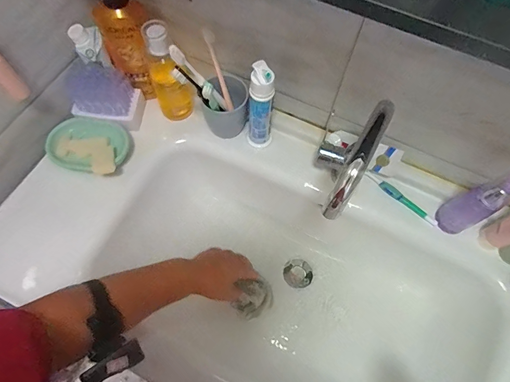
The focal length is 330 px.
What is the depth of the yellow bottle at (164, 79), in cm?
56.0
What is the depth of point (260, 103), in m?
0.530
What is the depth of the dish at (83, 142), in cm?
58.0
